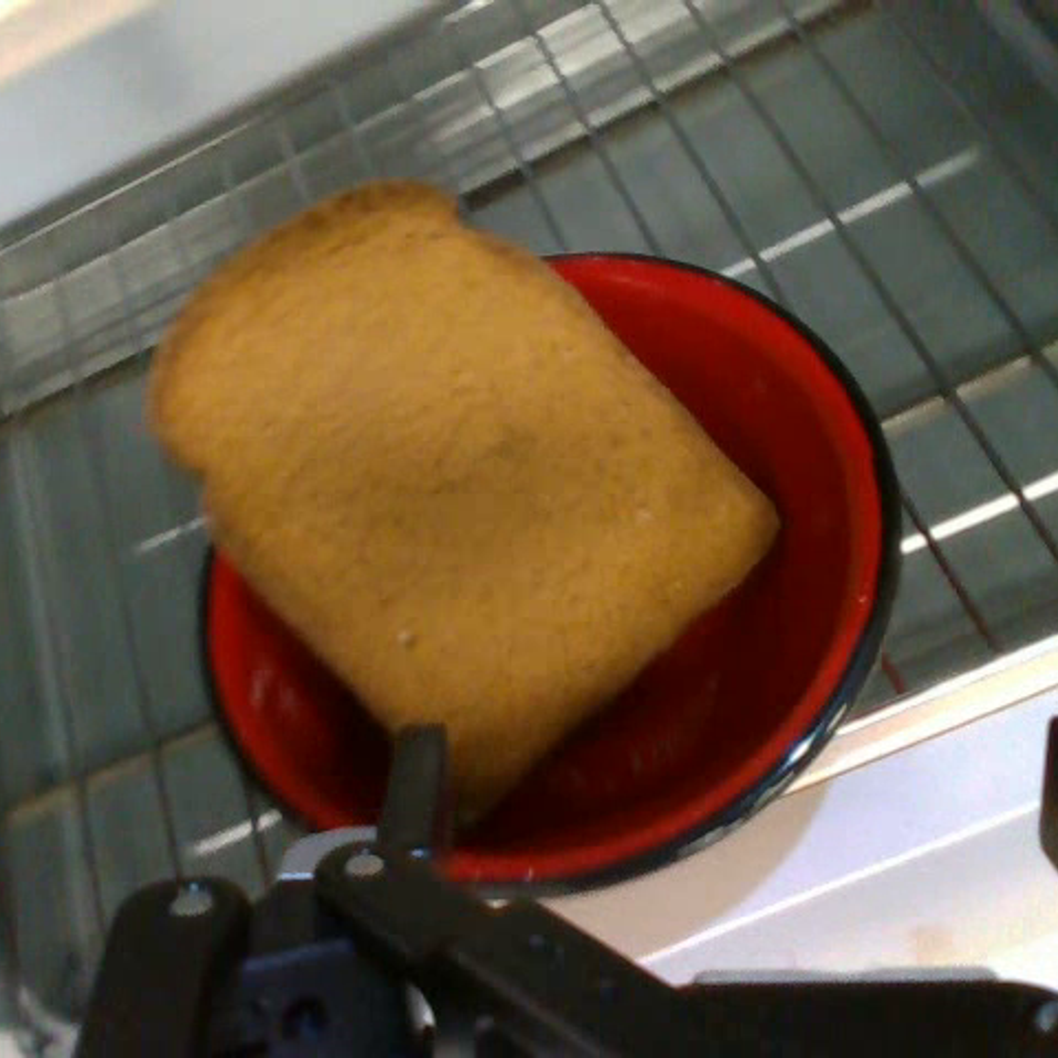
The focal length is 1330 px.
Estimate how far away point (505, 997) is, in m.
0.104
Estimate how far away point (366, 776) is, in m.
0.300
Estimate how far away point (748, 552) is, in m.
0.311
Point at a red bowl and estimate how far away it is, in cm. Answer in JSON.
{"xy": [792, 532], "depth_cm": 30.8}
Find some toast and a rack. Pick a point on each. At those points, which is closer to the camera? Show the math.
Toast: at (452, 472), depth: about 30.6 cm
Rack: at (1023, 331), depth: about 36.5 cm
Depths: 30.6 < 36.5
Closer to the camera: toast
